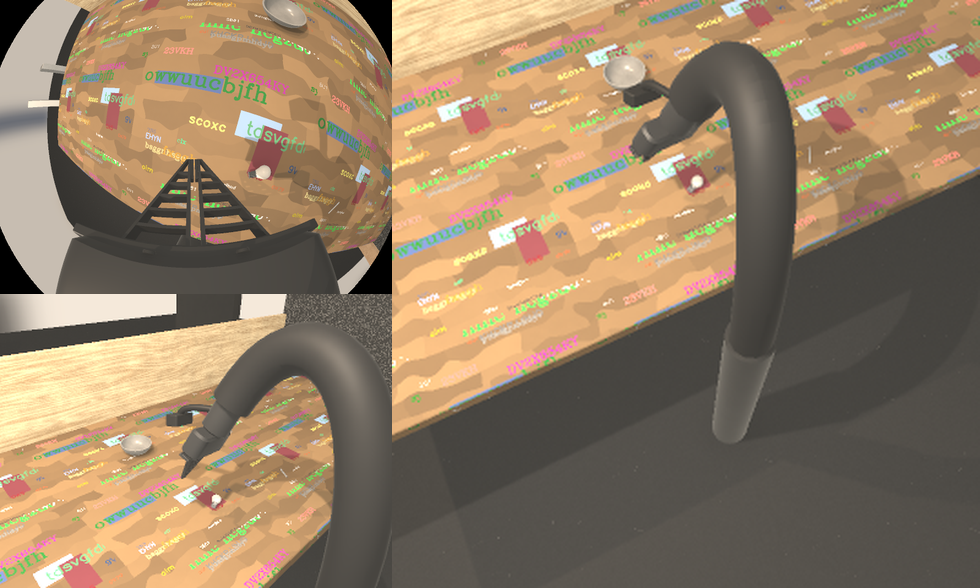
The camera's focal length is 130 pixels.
(1) From the camera, how far is the spot at <238, 190>, in centimetres? Roughly is fine. Spell it out.
Solution: twenty-one centimetres
(2) What's the camera depth reading for the bulb located at <260, 172>, in centimetres? Roughly is fine. Spell it out.
Solution: eighteen centimetres
(3) Compute the depth of the spot at <282, 167> in camera coordinates. [centimetres] Roughly is fine. Spell it out.
Solution: nineteen centimetres
(4) From where this photo was taken, how far away is the spot at <313, 160>, in centimetres? Roughly is fine. Spell it out.
Solution: seventeen centimetres
(5) distance camera the spot at <115, 43>
[centimetres] Roughly is fine. Spell it out.
Solution: twenty-three centimetres
(6) What distance is there between the spot at <313, 160> and the spot at <238, 190>, in centimetres? Roughly is fine. Spell it out.
Solution: fifteen centimetres
(7) which one closer to camera, the spot at <229, 80> or the spot at <107, 46>?
Solution: the spot at <229, 80>
(8) What's the range from the camera to the spot at <219, 26>, in centimetres? Roughly is fine. Spell it out.
Solution: seventeen centimetres
